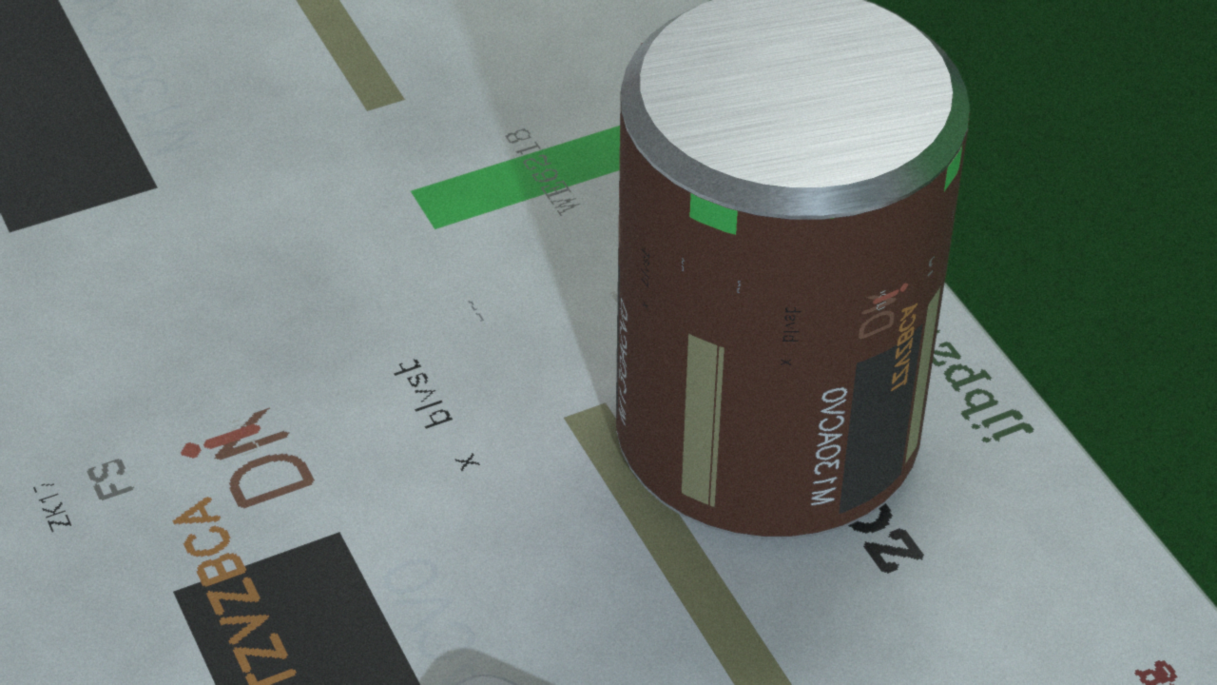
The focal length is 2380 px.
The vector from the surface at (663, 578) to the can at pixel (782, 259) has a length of 97 millimetres.
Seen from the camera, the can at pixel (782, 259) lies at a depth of 490 millimetres.
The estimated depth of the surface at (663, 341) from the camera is 524 millimetres.
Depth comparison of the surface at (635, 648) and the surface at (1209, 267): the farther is the surface at (1209, 267).
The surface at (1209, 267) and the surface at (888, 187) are 1504 millimetres apart.
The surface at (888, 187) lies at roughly 484 millimetres from the camera.
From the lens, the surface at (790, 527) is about 551 millimetres away.
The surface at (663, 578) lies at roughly 551 millimetres from the camera.
